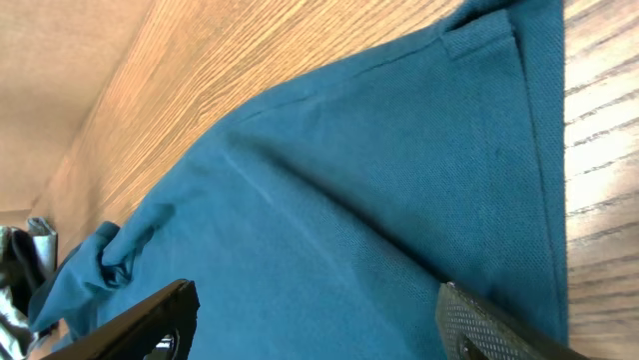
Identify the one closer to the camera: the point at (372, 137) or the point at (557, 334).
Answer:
The point at (557, 334) is closest.
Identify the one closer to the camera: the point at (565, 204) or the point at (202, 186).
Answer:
The point at (565, 204) is closest.
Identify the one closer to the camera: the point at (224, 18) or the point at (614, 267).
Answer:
The point at (614, 267) is closest.
